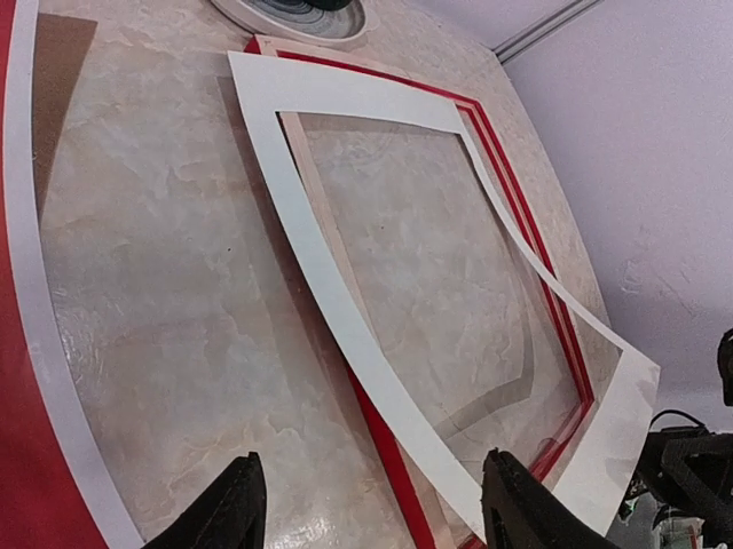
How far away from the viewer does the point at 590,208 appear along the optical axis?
26.95 inches

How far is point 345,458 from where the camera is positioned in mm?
223

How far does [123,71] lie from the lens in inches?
7.91

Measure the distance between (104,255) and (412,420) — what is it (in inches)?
7.74

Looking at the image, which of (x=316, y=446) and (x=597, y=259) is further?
(x=597, y=259)

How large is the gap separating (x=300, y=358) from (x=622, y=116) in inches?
28.44

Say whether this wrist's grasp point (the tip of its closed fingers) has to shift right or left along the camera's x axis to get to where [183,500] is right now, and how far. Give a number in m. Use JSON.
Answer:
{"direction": "left", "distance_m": 0.088}

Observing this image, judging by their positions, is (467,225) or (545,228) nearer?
(467,225)

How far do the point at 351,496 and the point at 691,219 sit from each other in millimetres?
699

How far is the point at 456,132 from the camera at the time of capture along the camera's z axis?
1.451 ft

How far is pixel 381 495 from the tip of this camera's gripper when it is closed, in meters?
0.161

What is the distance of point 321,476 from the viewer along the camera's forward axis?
0.685ft

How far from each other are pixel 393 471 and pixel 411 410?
0.137 feet

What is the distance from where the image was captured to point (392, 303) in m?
0.287

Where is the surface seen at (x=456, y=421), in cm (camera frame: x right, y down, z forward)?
(6.8, 11.2, 29.1)

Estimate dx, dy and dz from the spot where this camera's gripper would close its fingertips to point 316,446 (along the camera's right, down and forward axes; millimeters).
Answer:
(-30, 46, 119)

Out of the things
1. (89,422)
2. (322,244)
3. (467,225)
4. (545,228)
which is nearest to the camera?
(89,422)

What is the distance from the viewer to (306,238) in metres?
0.238

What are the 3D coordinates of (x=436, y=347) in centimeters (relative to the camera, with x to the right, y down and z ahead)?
(5.3, 5.5, 30.4)

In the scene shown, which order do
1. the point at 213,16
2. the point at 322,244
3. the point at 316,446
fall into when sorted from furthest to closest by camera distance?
1. the point at 213,16
2. the point at 322,244
3. the point at 316,446

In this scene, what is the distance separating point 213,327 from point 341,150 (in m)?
0.174

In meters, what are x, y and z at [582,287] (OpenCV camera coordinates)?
(0.330, 0.019, 0.562)

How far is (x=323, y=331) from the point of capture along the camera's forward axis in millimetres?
243

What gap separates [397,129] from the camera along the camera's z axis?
14.40 inches

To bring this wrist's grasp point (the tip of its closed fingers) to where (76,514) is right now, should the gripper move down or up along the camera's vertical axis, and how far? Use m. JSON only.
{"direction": "down", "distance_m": 0.051}

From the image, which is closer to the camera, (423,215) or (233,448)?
(233,448)

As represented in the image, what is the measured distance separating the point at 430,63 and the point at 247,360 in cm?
44.0
